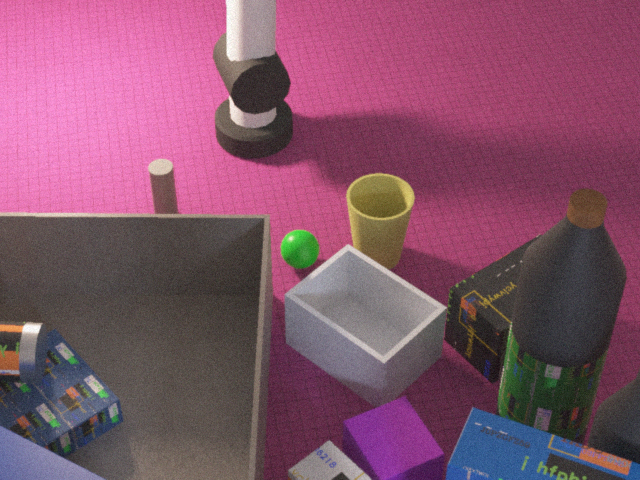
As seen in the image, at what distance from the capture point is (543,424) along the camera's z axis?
1.105 meters

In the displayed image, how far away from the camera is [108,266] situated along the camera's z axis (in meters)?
1.279

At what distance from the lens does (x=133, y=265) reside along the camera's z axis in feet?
4.191

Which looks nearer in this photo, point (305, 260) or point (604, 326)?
point (604, 326)

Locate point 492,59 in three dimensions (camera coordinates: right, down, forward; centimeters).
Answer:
(23.0, -24.1, 161.3)

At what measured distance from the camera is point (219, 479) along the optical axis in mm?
1143

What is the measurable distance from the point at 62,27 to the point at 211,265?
55.8 cm

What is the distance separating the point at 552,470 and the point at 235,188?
0.643 meters

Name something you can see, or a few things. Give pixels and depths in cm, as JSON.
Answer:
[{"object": "cup", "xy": [380, 204], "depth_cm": 134.0}, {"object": "ball", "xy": [300, 249], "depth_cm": 131.1}]

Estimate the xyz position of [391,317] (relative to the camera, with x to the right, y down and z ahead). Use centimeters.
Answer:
(7.5, 8.1, 126.8)

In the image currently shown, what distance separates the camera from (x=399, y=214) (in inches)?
50.10

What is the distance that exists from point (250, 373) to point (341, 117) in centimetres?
42.6

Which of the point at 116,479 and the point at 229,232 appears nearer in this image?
the point at 116,479

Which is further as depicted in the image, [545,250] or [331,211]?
[331,211]

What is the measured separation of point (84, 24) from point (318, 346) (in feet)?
2.253

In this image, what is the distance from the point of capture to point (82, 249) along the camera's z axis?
1261 mm

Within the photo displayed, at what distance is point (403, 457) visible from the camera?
110.3cm

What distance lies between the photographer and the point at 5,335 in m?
1.146
